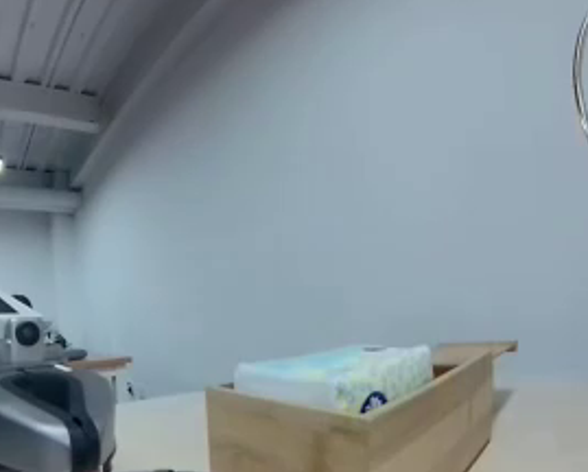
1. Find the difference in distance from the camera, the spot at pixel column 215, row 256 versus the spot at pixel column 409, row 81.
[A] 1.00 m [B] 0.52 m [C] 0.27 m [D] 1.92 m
[B]
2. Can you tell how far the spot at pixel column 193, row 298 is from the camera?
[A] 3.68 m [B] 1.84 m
[B]
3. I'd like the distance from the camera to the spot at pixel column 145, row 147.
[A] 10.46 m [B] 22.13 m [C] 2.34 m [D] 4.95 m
[C]
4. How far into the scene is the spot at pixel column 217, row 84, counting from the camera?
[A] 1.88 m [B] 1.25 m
[A]
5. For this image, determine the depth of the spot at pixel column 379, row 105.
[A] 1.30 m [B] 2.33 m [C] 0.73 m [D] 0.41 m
[A]
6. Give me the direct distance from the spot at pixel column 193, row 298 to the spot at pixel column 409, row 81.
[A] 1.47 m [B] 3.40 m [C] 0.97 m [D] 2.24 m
[A]
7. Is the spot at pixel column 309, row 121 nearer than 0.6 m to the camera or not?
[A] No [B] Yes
[A]
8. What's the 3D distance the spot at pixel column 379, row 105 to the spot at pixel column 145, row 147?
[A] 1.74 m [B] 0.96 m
[A]
